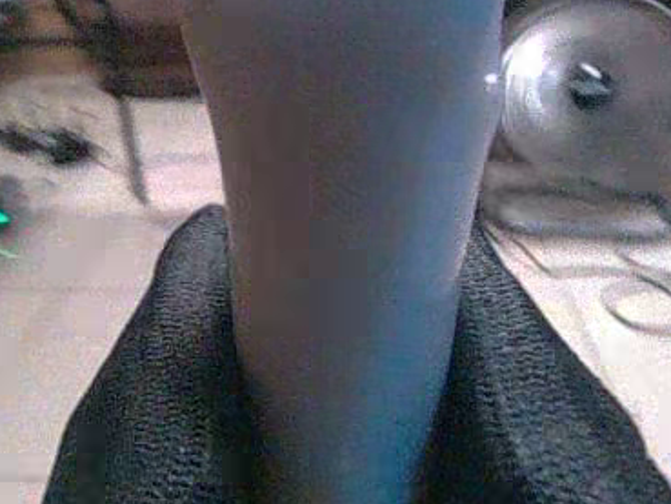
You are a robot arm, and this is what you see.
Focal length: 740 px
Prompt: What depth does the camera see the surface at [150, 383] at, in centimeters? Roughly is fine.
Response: 6 cm

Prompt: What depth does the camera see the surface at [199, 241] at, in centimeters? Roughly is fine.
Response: 7 cm

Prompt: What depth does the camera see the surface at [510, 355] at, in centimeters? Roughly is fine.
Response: 7 cm

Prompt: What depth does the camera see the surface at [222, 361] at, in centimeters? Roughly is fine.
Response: 6 cm

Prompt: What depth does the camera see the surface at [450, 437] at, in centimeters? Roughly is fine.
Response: 7 cm

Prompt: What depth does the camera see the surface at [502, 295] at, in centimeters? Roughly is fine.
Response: 7 cm

